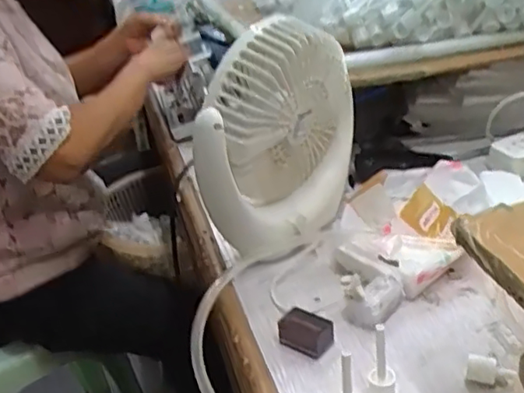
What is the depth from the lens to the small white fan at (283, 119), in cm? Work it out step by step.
Edge pixels: (271, 15), (269, 247)
Actual size parallel to the image plane ≈ 21.6 cm
Size in pixels = sqrt((271 - 269)^2 + (247 - 15)^2) = 232 px
Focal length ≈ 610 px
Depth = focal length * actual size / size in pixels = 610 * 21.6 / 232 = 56.8 cm
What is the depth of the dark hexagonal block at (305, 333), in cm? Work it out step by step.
Edge pixels: (279, 319), (332, 344)
Actual size parallel to the image plane ≈ 4.6 cm
Size in pixels = sqrt((332 - 279)^2 + (344 - 319)^2) = 59 px
Depth = focal length * actual size / size in pixels = 610 * 4.6 / 59 = 47.6 cm
